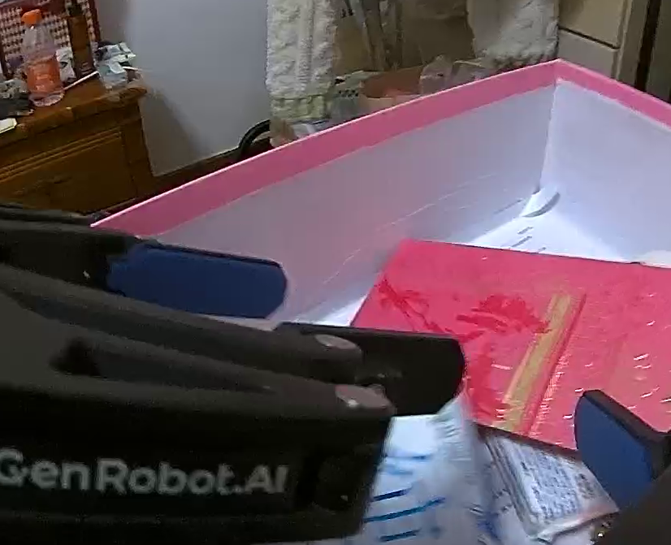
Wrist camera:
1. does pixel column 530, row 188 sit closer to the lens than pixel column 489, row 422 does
No
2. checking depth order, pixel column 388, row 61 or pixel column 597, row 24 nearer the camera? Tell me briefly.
I'd say pixel column 597, row 24.
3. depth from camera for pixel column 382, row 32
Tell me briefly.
About 143.7 centimetres.
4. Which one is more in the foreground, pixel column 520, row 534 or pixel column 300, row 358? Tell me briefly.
Going with pixel column 300, row 358.
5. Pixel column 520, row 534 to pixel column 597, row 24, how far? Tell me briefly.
Best guess: 109.2 centimetres.
